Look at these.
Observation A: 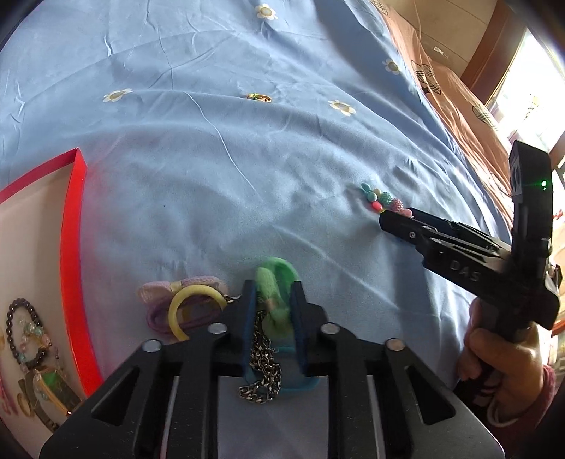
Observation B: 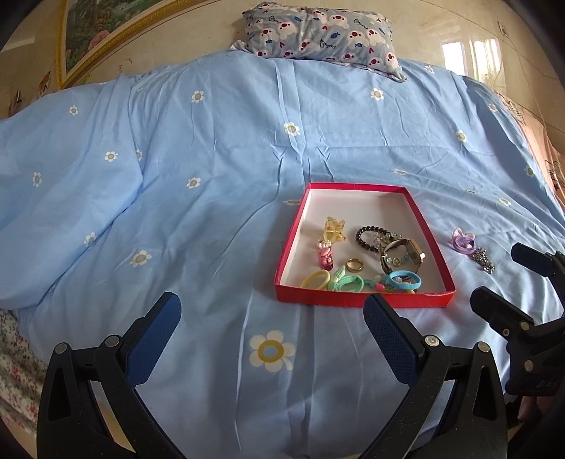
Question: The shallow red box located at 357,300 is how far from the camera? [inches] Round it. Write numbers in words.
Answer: Eight inches.

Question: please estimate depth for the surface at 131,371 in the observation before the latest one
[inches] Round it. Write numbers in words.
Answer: Two inches.

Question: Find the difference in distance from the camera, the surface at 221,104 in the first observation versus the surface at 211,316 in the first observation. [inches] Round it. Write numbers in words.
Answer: Four inches.

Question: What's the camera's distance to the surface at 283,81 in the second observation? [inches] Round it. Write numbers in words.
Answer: Twenty-two inches.

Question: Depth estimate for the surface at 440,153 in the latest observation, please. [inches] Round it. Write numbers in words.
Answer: Nineteen inches.

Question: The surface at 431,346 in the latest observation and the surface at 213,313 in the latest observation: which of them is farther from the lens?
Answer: The surface at 213,313 in the latest observation.

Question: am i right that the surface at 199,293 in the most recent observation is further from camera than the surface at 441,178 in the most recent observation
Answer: No.

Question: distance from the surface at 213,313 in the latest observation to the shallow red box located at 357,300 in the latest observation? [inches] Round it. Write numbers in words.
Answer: Six inches.

